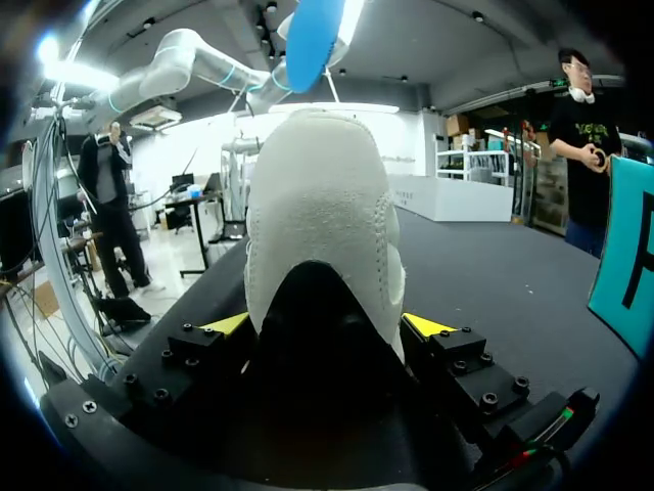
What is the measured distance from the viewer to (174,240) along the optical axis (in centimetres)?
308.6

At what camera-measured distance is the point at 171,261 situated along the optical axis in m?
2.233

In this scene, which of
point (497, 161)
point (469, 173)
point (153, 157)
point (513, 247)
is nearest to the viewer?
point (513, 247)

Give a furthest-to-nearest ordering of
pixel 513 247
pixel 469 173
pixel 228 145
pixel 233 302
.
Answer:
1. pixel 469 173
2. pixel 228 145
3. pixel 513 247
4. pixel 233 302

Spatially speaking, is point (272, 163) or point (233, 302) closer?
point (272, 163)

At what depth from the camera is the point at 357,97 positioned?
3959 mm

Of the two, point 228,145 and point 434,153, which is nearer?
point 228,145

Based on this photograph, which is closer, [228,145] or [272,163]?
[272,163]

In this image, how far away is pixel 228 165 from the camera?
1896 millimetres

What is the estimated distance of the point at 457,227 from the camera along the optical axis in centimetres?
40.1

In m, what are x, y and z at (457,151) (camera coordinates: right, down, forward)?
(2.661, -1.852, 3.631)

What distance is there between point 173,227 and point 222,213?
2.348m

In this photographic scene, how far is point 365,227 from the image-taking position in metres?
0.077

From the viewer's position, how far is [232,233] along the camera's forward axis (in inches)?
74.91

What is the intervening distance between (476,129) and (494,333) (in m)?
4.978

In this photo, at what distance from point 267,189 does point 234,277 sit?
166 millimetres

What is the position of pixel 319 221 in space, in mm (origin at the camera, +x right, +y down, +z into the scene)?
(-3, -7, 76)

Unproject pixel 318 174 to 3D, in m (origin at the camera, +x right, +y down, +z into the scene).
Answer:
(-0.004, -0.025, 0.077)

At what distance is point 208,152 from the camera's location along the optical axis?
403.6cm

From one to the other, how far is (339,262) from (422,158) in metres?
5.137

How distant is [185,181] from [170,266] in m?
2.391

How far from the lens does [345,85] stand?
3.856 metres

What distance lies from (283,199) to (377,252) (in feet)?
0.130
